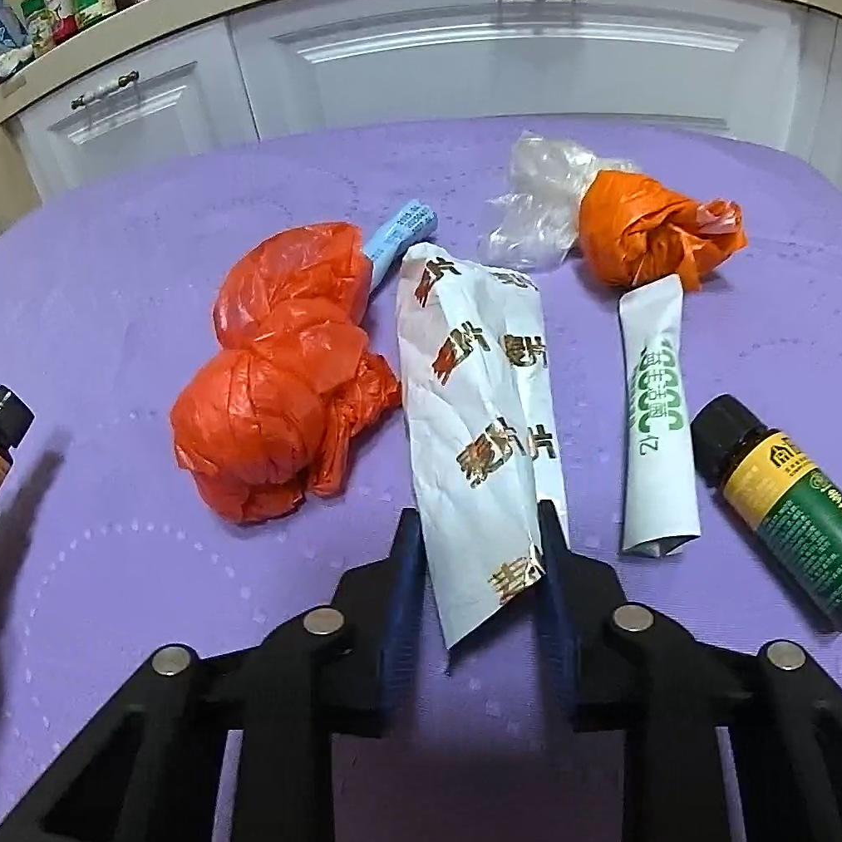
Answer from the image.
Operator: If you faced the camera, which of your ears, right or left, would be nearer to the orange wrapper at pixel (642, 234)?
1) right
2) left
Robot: 2) left
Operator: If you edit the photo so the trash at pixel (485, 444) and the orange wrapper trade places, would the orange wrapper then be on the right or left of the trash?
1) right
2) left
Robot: 2) left
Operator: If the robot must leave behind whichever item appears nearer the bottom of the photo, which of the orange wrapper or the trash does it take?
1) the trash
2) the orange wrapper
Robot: 2) the orange wrapper
